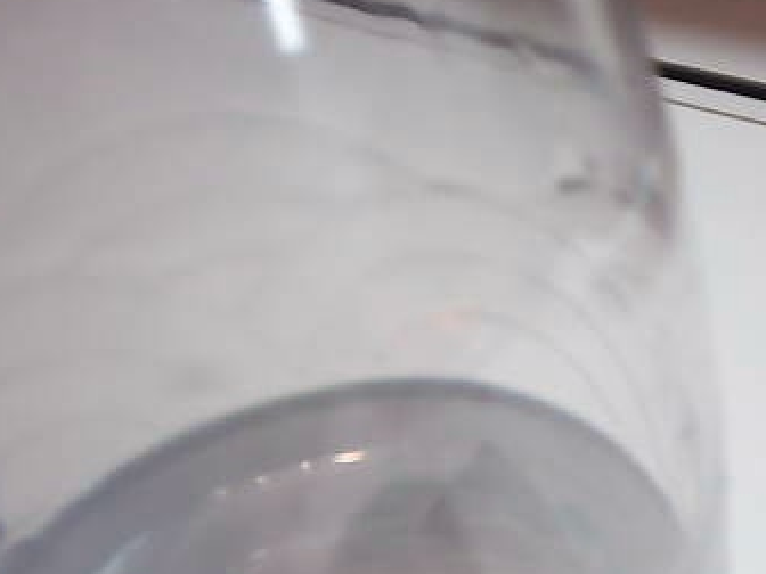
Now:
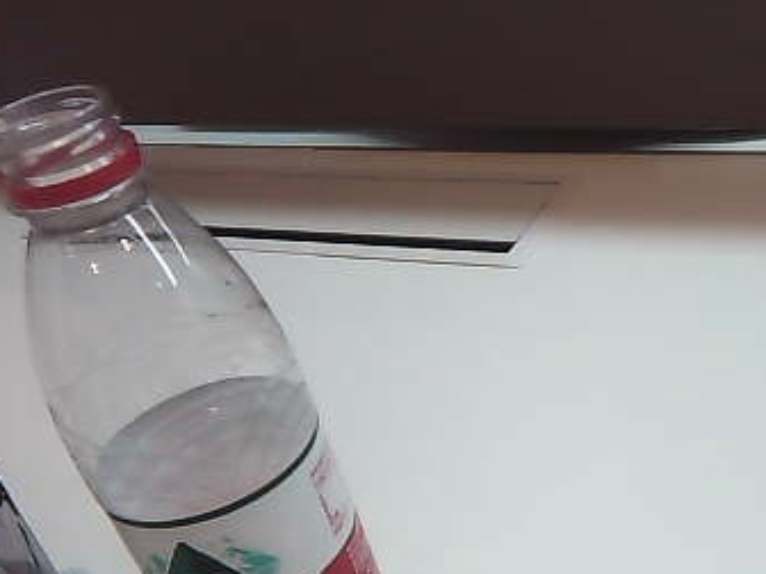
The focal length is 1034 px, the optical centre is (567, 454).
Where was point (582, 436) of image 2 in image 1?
out of view
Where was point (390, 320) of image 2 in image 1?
[676, 207]
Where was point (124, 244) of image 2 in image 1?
out of view
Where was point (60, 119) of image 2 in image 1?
out of view
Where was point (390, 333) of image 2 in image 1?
[675, 231]
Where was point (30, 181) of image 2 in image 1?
out of view
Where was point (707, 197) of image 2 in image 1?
out of view
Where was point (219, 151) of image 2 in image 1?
out of view
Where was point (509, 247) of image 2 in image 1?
out of view
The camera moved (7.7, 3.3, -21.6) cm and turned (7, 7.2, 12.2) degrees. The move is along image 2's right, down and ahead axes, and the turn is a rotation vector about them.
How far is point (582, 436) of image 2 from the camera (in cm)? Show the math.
In image 1: out of view, so can't triangulate
Depth ≈ 47.5 cm
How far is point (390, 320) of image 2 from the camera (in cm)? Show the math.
In image 1: (676, 207)
Lens distortion: small
Without the rotation = (676, 207) rotated by (-7, -7.2, -12.2) degrees = (505, 334)
Shift in x = 505 − 390 = 115 px
Pixels from centre = 505 − 567 = -62 px
Depth = (focal length × move right − pixels from centre × move ahead) ÷ shift = (1034 × 7.7 − (-62) × (-21.6)) ÷ 115 = (7961.8 − 1339.2) ÷ 115 = 6622.6 ÷ 115 = 57.6 cm
